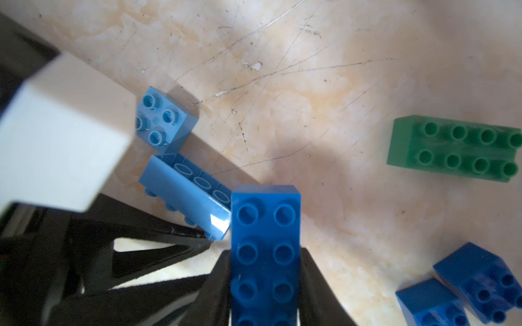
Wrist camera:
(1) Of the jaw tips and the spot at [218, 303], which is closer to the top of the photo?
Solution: the jaw tips
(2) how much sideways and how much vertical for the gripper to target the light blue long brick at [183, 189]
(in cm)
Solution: left: 4.9 cm, up: 2.3 cm
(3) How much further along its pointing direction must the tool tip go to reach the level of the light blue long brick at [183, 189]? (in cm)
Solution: ~3.1 cm
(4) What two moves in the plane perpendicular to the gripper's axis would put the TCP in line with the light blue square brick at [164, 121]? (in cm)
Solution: left: 6.6 cm, up: 5.6 cm
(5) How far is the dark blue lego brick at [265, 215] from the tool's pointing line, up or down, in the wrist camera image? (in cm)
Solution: up: 3.0 cm
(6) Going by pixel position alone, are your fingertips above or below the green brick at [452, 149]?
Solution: below
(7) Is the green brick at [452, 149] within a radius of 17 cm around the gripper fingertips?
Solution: yes
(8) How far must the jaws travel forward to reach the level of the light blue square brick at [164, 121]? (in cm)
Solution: ~5.6 cm
